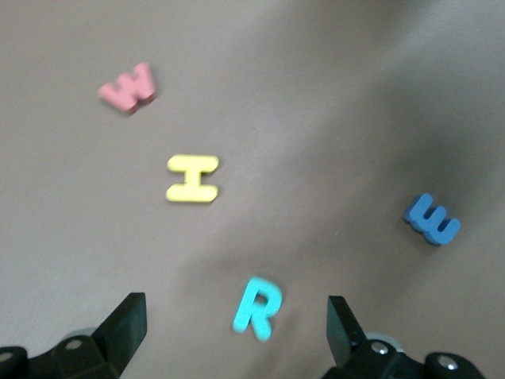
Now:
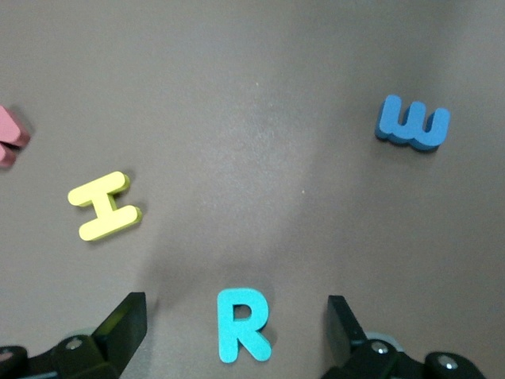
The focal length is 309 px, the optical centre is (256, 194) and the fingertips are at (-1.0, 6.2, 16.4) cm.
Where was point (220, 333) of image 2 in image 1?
[240, 307]
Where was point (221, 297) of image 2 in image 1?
[250, 282]
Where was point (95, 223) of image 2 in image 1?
[181, 189]
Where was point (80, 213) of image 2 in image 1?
[171, 174]
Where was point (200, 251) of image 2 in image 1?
[246, 242]
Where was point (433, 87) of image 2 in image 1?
[458, 201]
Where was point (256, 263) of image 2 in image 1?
[283, 267]
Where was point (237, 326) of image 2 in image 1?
[253, 308]
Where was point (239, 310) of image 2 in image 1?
[258, 296]
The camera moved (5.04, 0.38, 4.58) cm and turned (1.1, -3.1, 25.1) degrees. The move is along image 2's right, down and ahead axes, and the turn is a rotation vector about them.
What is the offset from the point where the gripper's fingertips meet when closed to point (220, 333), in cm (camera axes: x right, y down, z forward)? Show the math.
In image 1: (240, 307)
Lens distortion: small
Without the rotation = (240, 307) rotated by (-1.1, 3.1, -25.1) degrees = (307, 306)
Shift in x = 307 - 220 = 87 px
Pixels from centre = 307 - 256 = 51 px
Depth = (focal length * move right - pixels from centre * move ahead) / shift = (309 * 5.04 - 51 * 4.58) / 87 = (1557.36 - 233.58) / 87 = 1323.78 / 87 = 15.2 cm
Right of the camera = (x - centre x) * depth / focal length = (220 - 256) * 15.2 / 309 = -1.8 cm
Down from the camera = (y - centre y) * depth / focal length = (333 - 194) * 15.2 / 309 = 6.8 cm
From the fingertips = (right, down, depth) - fingertips = (-1.8, 6.8, 15.2) - (-1.0, 6.2, 16.4) = (-0.8, 0.6, -1.2) cm
Would the fingertips close on that exact spot? yes
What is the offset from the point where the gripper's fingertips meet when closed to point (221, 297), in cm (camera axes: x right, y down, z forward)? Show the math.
In image 1: (250, 282)
Lens distortion: small
Without the rotation = (250, 282) rotated by (-1.1, 3.1, -25.1) degrees = (306, 279)
Shift in x = 306 - 221 = 85 px
Pixels from centre = 306 - 256 = 50 px
Depth = (focal length * move right - pixels from centre * move ahead) / shift = (309 * 5.04 - 50 * 4.58) / 85 = (1557.36 - 229) / 85 = 1328.36 / 85 = 15.6 cm
Right of the camera = (x - centre x) * depth / focal length = (221 - 256) * 15.6 / 309 = -1.8 cm
Down from the camera = (y - centre y) * depth / focal length = (297 - 194) * 15.6 / 309 = 5.2 cm
From the fingertips = (right, down, depth) - fingertips = (-1.8, 5.2, 15.6) - (-1.0, 6.2, 16.4) = (-0.8, -1.0, -0.8) cm
Would the fingertips close on that exact spot? maybe
